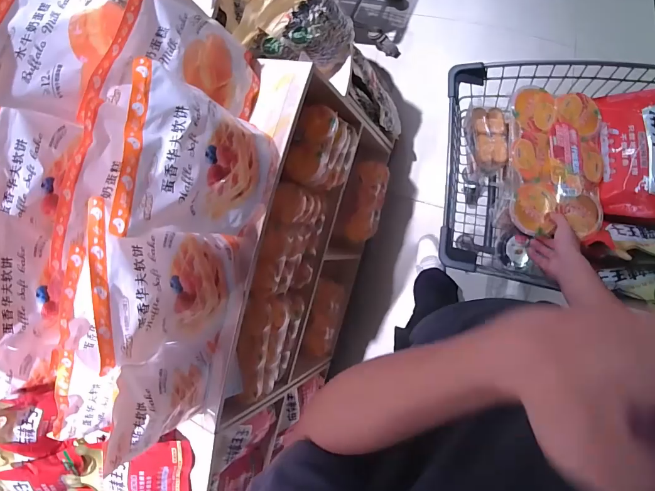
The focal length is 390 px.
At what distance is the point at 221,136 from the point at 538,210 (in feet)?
1.720

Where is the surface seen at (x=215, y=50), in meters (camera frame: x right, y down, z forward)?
(-0.198, -0.345, 0.601)

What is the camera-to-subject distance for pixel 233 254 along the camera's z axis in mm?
694

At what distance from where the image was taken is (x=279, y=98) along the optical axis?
0.696 m

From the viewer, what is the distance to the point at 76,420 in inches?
21.36

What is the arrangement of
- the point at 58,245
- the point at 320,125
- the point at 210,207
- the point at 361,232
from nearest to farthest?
the point at 58,245 → the point at 210,207 → the point at 320,125 → the point at 361,232

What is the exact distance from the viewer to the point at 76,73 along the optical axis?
436 millimetres

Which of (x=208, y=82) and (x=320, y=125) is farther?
(x=320, y=125)

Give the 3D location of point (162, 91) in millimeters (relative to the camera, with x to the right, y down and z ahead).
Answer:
(-224, -211, 462)

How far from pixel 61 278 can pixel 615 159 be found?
3.116ft

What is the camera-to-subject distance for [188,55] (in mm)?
548

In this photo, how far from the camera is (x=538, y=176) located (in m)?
0.582

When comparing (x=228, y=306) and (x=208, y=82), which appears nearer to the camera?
(x=208, y=82)

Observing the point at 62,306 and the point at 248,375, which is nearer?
the point at 62,306

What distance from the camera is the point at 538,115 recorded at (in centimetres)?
57.3

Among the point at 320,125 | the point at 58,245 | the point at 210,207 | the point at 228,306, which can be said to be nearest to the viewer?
the point at 58,245

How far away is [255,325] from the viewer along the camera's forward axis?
0.861 metres

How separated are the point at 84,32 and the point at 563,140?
31.36 inches

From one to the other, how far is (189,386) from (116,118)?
0.456 m

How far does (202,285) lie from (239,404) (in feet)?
1.338

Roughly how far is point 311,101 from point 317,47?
0.435 ft

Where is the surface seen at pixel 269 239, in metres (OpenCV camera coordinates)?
(-0.124, -0.013, 0.830)

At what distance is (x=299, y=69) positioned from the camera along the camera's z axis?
685mm
